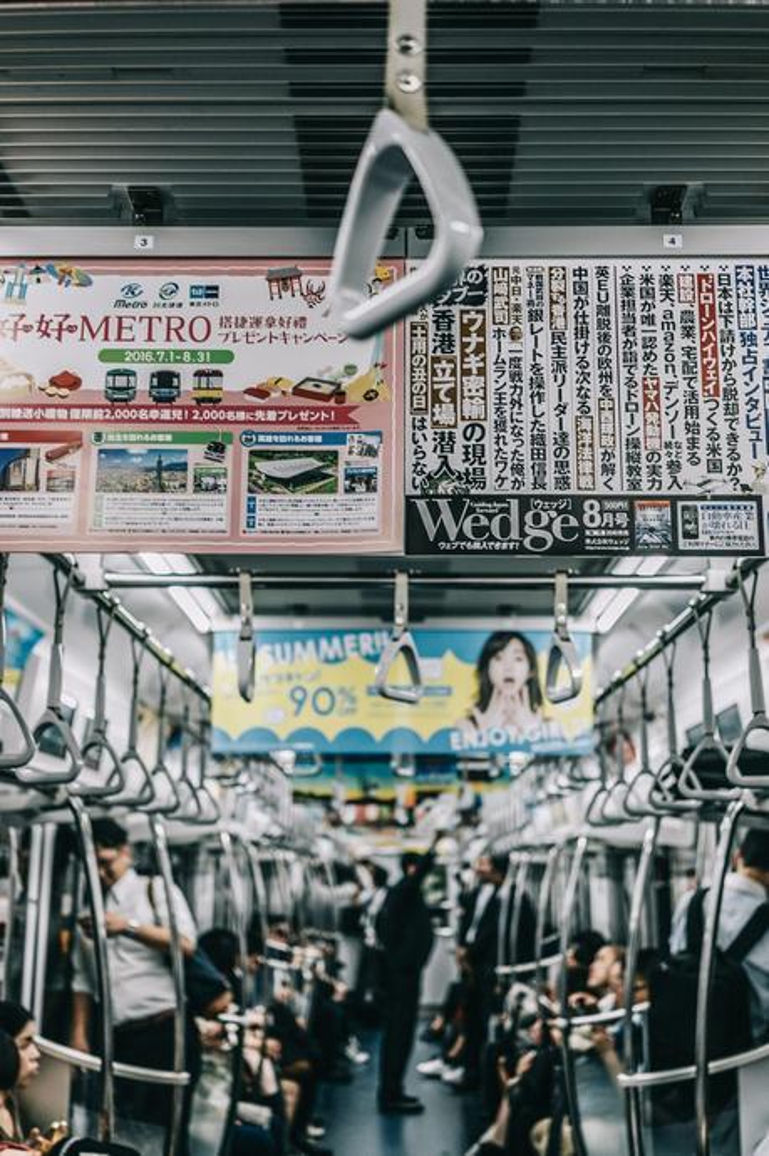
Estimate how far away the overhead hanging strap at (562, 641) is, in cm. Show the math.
Edges: (562, 572), (562, 704)
Actual size: about 36.5 cm
Size in pixels = 704 - 572 = 132 px
Focal length: about 1290 px
Depth = focal length * actual size / size in pixels = 1290 * 36.5 / 132 = 356.7 cm
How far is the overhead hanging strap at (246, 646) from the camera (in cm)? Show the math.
Edges: (247, 572), (246, 702)
Actual size: about 38.2 cm
Size in pixels = sqrt((247 - 246)^2 + (702 - 572)^2) = 130 px
Depth = focal length * actual size / size in pixels = 1290 * 38.2 / 130 = 379.1 cm
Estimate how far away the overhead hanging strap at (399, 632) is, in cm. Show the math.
Edges: (399, 572), (399, 703)
Actual size: about 36.8 cm
Size in pixels = 703 - 572 = 131 px
Depth = focal length * actual size / size in pixels = 1290 * 36.8 / 131 = 362.4 cm
